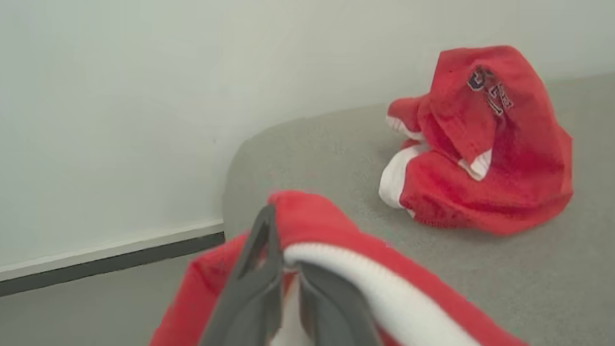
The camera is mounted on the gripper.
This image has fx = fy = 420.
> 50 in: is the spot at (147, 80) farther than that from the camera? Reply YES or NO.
NO
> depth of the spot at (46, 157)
I'd say 23.6 in.
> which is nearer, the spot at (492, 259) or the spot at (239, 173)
The spot at (492, 259) is closer to the camera.
